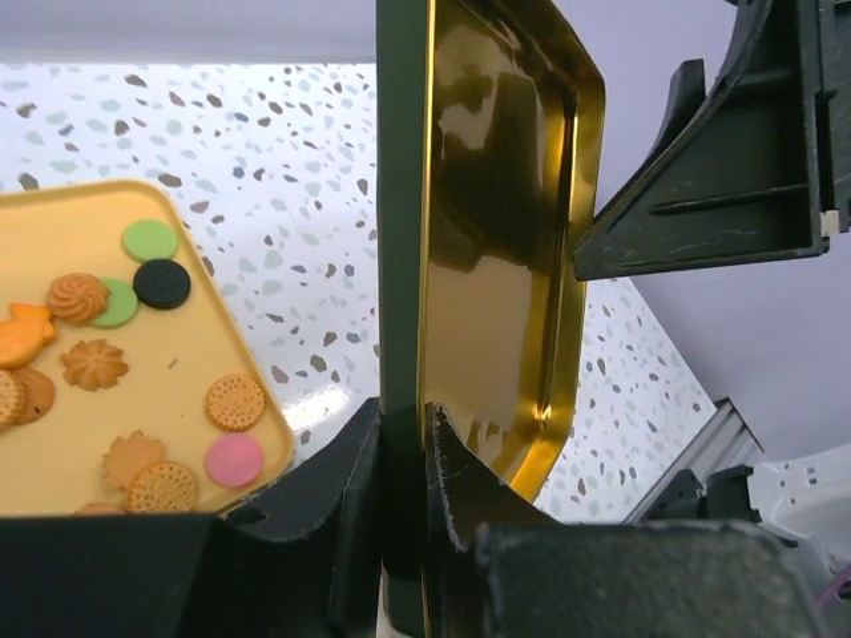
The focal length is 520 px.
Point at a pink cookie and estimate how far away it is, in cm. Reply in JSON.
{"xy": [234, 455], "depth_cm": 42.0}
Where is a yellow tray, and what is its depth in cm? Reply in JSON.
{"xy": [57, 231], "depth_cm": 43.2}
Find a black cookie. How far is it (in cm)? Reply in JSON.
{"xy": [161, 282], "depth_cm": 44.5}
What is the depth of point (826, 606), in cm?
66.7
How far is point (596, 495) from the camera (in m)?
0.611
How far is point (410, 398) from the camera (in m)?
0.110
